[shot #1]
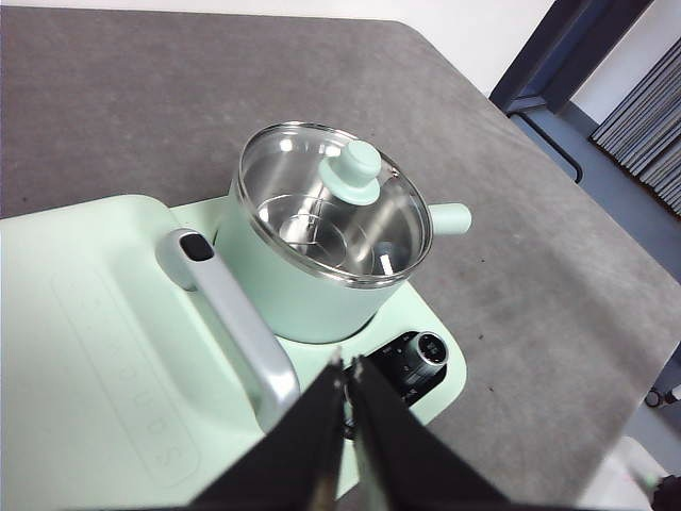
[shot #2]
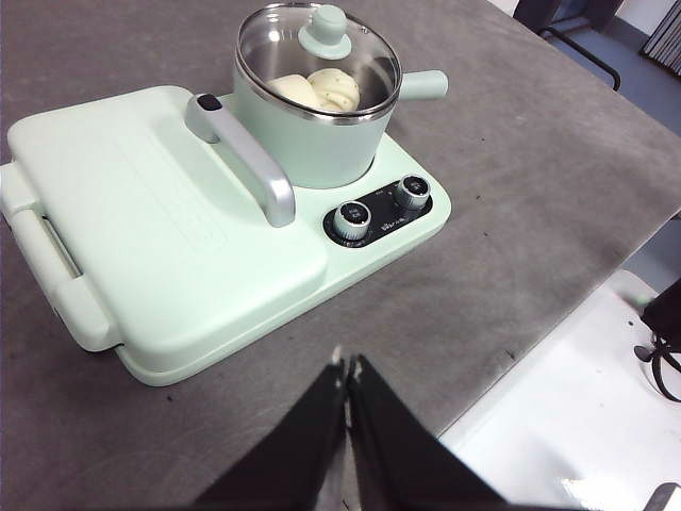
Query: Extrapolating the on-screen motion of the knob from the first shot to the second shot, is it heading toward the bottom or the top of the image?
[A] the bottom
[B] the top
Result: B
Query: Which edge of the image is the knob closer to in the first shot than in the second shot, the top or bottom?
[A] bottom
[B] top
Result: A
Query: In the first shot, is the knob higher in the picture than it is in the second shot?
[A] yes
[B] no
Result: B
